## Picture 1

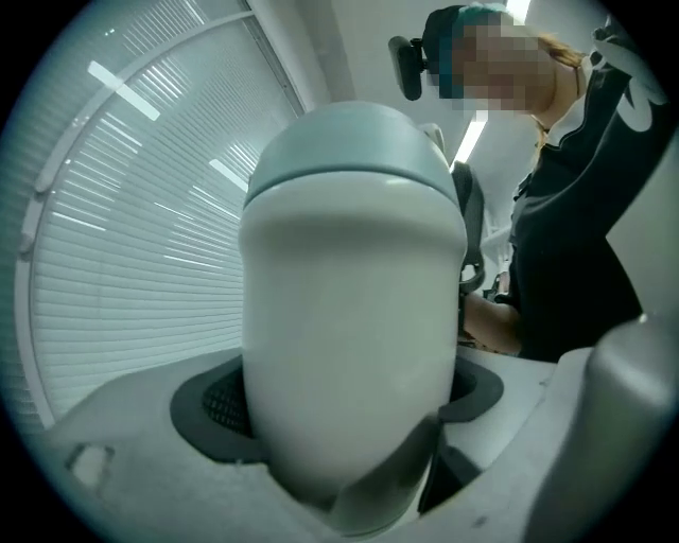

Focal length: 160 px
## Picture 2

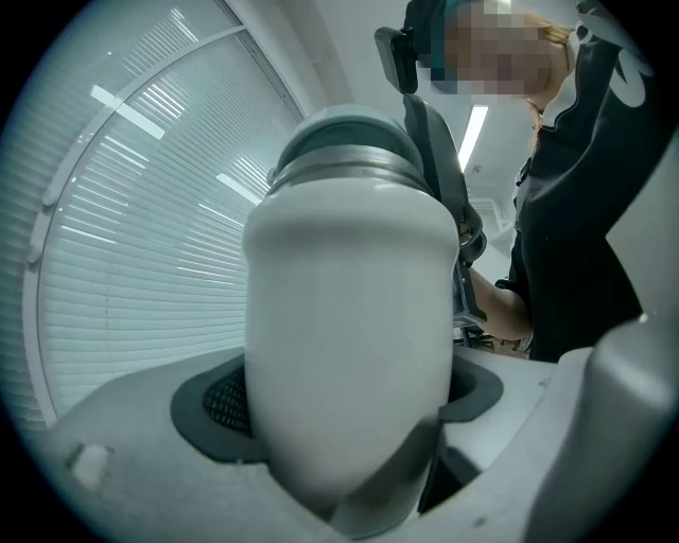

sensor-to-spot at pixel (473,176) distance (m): 2.3
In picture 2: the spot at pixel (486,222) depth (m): 2.7
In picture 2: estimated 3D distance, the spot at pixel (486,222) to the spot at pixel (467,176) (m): 1.1
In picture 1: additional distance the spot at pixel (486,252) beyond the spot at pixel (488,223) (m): 0.4
